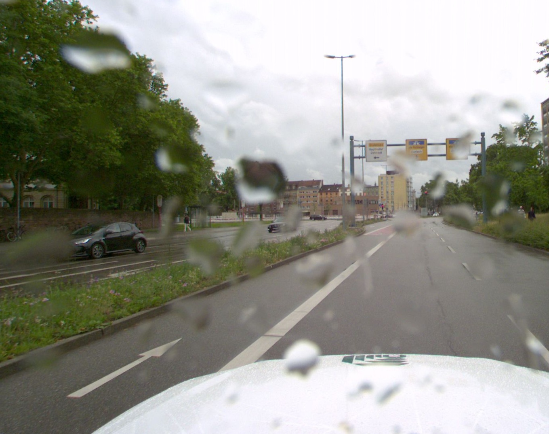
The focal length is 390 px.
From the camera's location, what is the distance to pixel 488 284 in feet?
23.6

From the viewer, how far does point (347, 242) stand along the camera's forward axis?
19.3 meters

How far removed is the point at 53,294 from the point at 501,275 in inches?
335

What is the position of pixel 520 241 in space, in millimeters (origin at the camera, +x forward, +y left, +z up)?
(15132, -10683, -1101)

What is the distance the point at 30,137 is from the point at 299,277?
22522 millimetres

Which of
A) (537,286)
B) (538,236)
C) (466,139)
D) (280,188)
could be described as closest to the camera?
(537,286)

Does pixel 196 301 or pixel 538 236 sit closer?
pixel 196 301

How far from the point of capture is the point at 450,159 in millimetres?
29051

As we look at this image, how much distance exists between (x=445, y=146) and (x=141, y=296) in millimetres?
28007

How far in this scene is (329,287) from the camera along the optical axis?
762 cm

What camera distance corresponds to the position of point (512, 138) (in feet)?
171

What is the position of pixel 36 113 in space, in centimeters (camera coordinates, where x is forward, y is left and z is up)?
(2494, 1233, 560)

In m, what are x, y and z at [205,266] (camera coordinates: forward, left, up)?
(9.67, 1.45, -1.11)

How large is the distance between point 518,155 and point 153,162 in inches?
1943

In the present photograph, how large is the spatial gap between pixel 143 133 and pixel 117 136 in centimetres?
508

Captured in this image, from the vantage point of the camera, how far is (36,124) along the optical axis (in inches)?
920

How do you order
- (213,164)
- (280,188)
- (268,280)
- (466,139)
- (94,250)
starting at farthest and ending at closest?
(280,188) → (213,164) → (466,139) → (94,250) → (268,280)

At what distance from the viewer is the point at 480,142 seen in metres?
28.4

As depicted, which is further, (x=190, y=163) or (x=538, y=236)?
(x=190, y=163)

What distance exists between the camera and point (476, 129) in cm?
2798

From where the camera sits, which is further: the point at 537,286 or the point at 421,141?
the point at 421,141

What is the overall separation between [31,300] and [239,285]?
10.5 ft

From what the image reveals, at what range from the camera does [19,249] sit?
24064 mm
